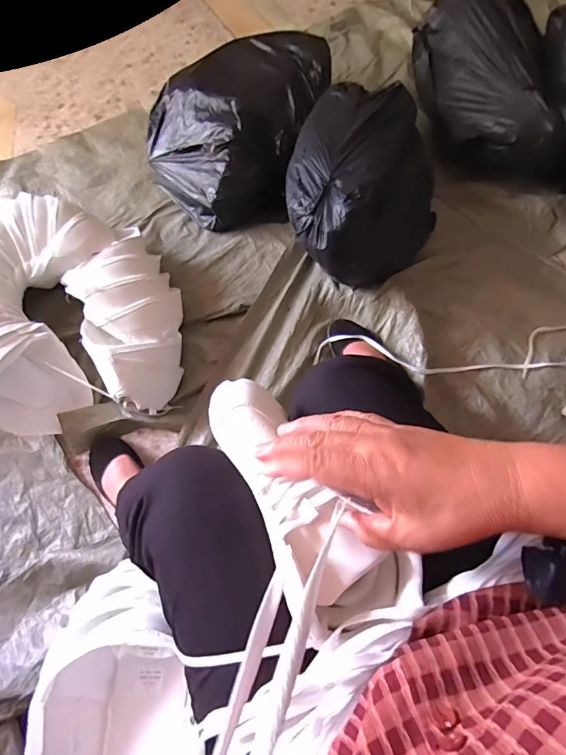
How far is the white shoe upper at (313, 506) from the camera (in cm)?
35.6
